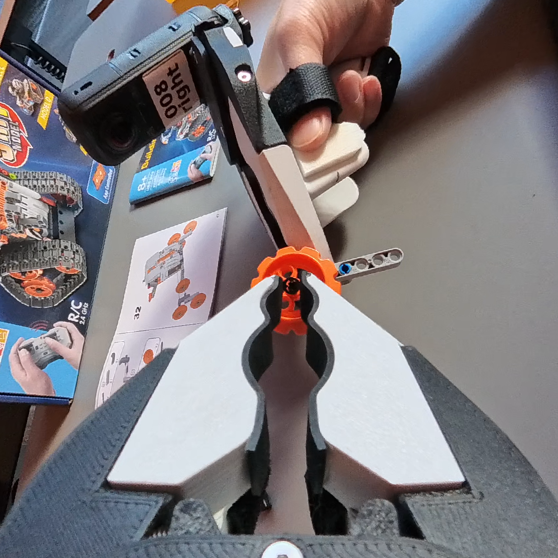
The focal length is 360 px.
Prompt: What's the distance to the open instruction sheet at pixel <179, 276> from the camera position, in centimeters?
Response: About 32 cm from the camera.

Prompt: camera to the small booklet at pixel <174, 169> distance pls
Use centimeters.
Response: I'd say 38 cm.

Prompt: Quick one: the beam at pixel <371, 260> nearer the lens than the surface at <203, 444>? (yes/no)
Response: no

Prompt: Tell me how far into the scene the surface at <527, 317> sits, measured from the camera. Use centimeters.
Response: It's roughly 16 cm from the lens.

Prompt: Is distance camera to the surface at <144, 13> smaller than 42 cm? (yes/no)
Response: no

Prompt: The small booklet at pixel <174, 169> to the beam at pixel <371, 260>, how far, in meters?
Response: Just about 0.27 m.

